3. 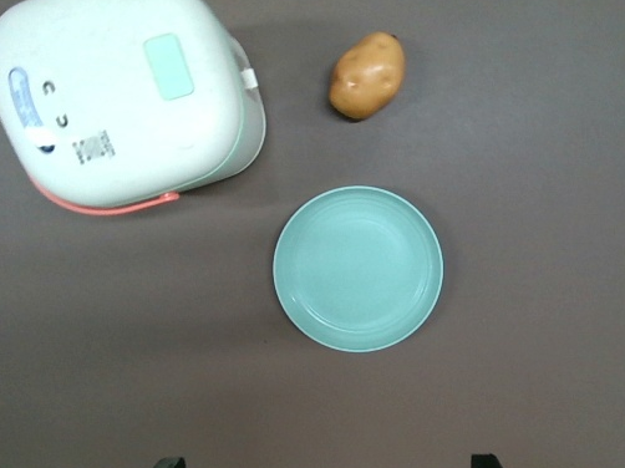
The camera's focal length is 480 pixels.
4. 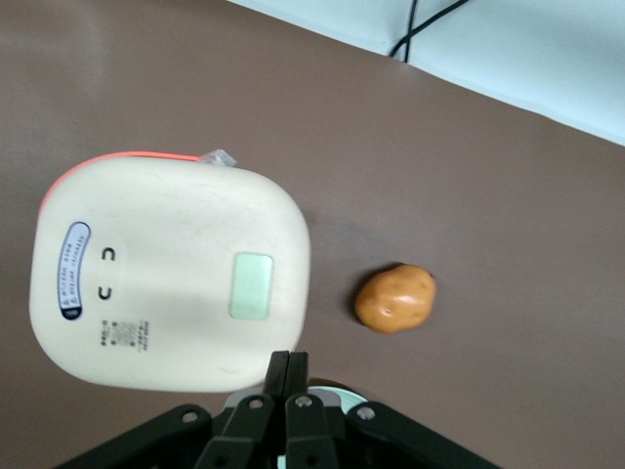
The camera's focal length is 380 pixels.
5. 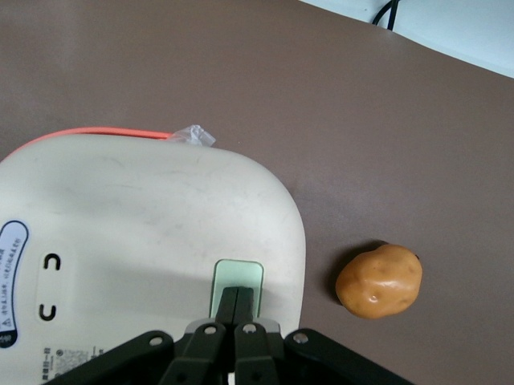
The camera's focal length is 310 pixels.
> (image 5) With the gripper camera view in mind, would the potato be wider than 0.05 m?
yes
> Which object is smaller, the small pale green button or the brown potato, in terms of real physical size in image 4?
small pale green button
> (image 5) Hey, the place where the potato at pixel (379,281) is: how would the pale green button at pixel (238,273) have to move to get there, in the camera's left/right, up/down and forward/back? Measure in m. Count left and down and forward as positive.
[-0.126, 0.044, 0.140]
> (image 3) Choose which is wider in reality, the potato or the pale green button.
potato
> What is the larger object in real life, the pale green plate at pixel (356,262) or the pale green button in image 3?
pale green plate
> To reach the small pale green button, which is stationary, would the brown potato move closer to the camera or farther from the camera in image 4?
closer
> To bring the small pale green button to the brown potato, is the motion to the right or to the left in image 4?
right
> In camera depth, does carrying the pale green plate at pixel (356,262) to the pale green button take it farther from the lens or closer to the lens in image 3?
closer
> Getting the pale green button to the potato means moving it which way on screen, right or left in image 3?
right
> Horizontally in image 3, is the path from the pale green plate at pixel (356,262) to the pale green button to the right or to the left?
left
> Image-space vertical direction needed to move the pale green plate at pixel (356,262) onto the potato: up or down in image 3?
up
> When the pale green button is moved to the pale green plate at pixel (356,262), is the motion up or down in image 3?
down
